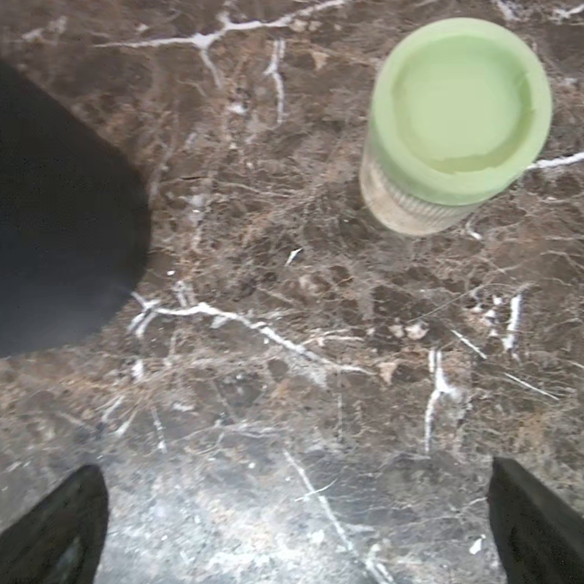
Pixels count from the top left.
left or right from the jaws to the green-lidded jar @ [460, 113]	Right
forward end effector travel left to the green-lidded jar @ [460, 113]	13 cm
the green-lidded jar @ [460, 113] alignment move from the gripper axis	7 cm right and 6 cm up
